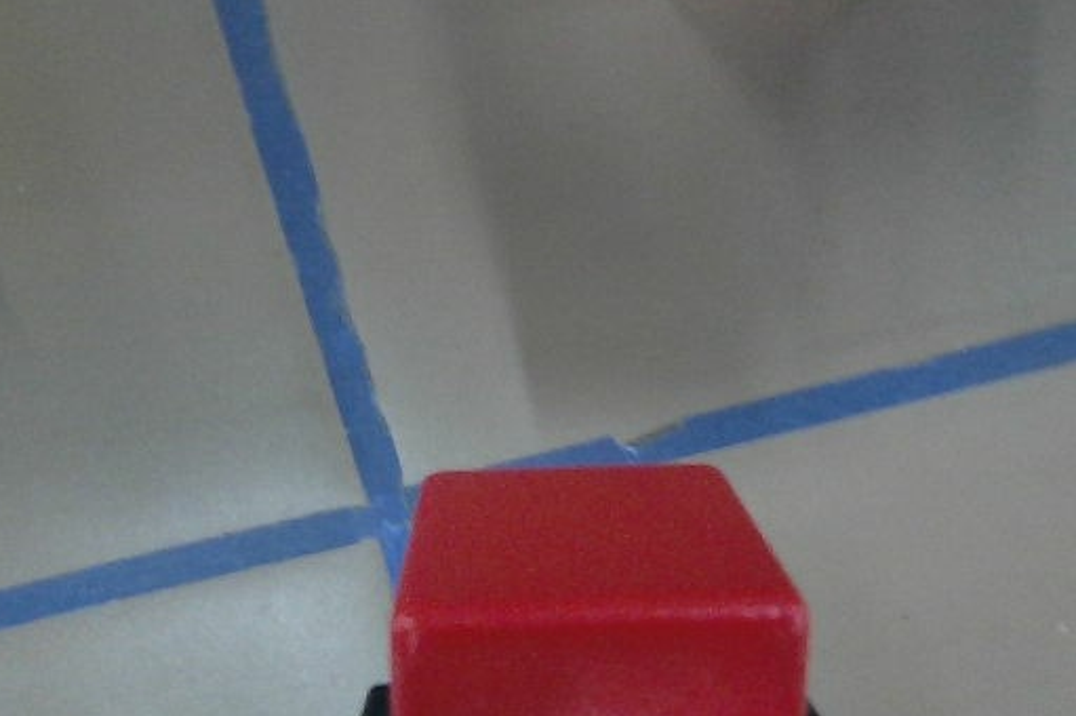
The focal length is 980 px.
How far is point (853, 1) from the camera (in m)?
0.196
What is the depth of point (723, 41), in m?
0.198
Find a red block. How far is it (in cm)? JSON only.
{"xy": [601, 624], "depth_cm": 11.8}
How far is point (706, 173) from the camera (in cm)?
20.6
